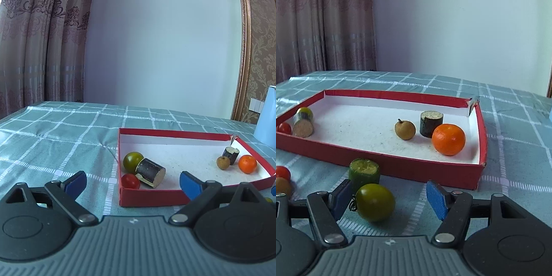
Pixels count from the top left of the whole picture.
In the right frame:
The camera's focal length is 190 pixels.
[request] Not the pixel distance, the real one: how far is the brown longan located at (405,129) from the orange located at (448,139)?
a. 4.2 cm b. 6.4 cm c. 9.8 cm
[reply] b. 6.4 cm
[request] Tell me the distance from the camera to the brown fruit located at (280,187).
a. 16.8 cm b. 11.6 cm
[reply] a. 16.8 cm
[request] Set the gripper width for the brown longan located at (405,129): how wide is it?
a. 1.5 cm b. 6.2 cm c. 3.1 cm d. 12.5 cm
[reply] c. 3.1 cm
